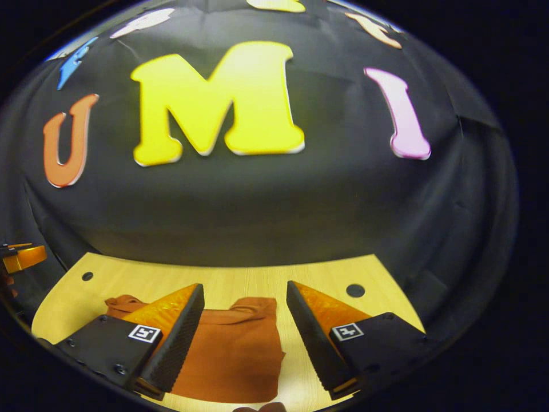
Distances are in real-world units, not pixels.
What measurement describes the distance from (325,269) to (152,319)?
20.05 inches

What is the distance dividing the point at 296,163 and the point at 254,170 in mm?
88

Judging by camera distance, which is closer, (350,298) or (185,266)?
(350,298)

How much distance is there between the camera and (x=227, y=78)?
0.283 m

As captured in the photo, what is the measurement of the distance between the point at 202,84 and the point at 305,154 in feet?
0.906

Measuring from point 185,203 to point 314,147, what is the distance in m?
0.311

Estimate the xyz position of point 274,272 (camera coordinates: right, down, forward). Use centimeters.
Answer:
(0.6, 21.4, 49.2)

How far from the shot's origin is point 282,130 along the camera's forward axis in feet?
1.117

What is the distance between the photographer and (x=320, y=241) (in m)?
0.478

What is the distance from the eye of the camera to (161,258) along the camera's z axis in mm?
451

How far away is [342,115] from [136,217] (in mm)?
564

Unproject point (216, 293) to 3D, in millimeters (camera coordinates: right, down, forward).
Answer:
(-139, 254, 400)

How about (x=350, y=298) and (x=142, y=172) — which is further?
(x=350, y=298)

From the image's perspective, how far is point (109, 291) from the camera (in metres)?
0.309

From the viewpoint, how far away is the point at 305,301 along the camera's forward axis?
108mm

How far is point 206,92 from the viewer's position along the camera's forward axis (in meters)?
0.289

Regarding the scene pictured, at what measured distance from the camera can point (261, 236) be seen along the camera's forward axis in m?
0.442

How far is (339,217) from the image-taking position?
446mm

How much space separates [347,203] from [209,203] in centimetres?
32.8

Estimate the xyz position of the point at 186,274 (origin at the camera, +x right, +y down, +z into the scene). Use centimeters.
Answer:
(-24.6, 22.7, 44.9)

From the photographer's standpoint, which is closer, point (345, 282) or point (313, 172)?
point (313, 172)
